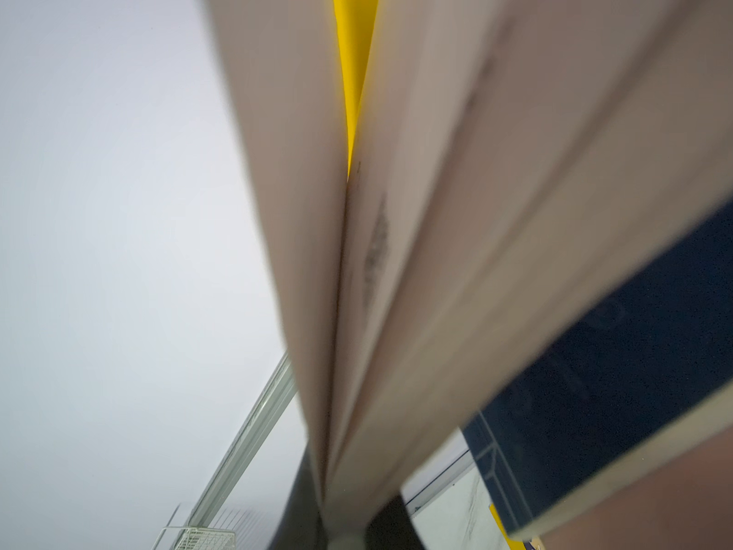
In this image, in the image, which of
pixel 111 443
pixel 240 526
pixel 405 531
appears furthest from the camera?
pixel 240 526

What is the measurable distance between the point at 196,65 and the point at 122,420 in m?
0.428

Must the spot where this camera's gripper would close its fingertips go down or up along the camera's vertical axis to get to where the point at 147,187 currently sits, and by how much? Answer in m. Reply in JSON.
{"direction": "up", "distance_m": 0.121}

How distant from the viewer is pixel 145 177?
25.4cm

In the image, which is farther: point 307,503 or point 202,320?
point 202,320

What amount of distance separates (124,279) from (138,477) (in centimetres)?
36.3

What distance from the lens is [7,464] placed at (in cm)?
40.3

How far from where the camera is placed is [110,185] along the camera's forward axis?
25.1cm

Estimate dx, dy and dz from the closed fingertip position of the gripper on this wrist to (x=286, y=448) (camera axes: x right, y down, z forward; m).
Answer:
(-0.123, 0.217, 0.406)

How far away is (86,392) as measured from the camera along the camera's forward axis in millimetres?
361

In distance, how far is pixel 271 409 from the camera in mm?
434

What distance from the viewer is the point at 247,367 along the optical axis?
390 mm

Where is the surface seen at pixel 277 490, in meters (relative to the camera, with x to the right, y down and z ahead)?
(-0.167, 0.373, 0.569)

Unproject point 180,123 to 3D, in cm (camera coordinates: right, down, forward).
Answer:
(-15.3, -11.7, 23.9)

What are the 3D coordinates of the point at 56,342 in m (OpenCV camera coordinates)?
(-0.345, 0.070, 0.317)

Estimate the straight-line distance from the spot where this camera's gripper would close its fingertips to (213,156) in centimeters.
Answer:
25.1

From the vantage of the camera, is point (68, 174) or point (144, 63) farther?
point (68, 174)

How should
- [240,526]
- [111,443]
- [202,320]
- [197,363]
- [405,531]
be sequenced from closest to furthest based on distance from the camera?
[405,531] → [202,320] → [197,363] → [111,443] → [240,526]

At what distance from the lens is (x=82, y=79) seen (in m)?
0.211

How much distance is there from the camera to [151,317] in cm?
32.6

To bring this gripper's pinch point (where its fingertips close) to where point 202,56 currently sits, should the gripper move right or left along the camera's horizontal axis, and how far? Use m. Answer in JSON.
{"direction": "left", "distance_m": 0.115}

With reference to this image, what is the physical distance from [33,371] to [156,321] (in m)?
0.163

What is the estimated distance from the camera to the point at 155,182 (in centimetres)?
25.8

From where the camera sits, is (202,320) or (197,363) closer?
(202,320)

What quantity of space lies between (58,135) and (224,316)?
0.208 m

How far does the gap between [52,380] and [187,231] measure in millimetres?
262

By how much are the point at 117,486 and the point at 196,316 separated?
1.228 feet
